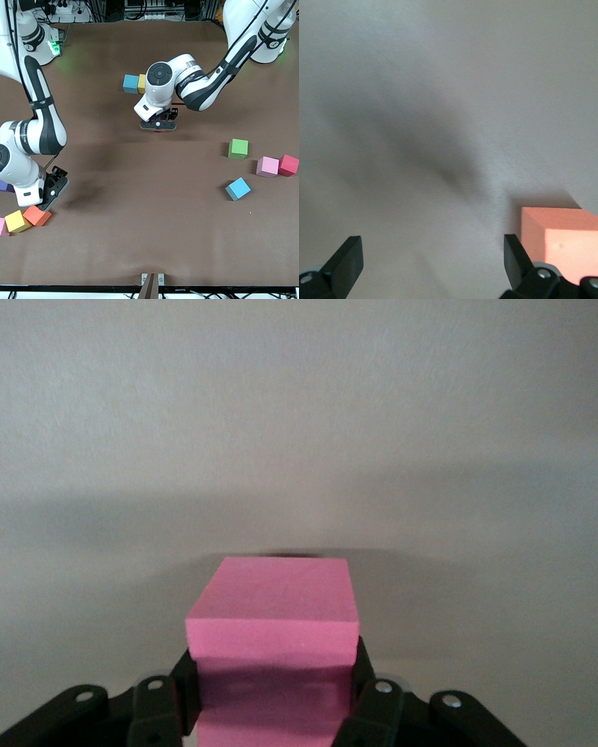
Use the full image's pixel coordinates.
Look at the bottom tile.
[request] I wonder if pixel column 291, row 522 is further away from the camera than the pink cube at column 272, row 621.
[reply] Yes
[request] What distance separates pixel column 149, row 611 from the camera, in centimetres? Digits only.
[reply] 21.6
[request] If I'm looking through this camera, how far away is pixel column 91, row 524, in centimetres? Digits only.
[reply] 20.3
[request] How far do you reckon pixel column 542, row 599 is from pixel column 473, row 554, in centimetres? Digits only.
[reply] 5.3
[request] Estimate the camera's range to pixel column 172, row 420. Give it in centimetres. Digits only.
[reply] 19.0
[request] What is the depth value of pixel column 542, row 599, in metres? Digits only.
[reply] 0.214
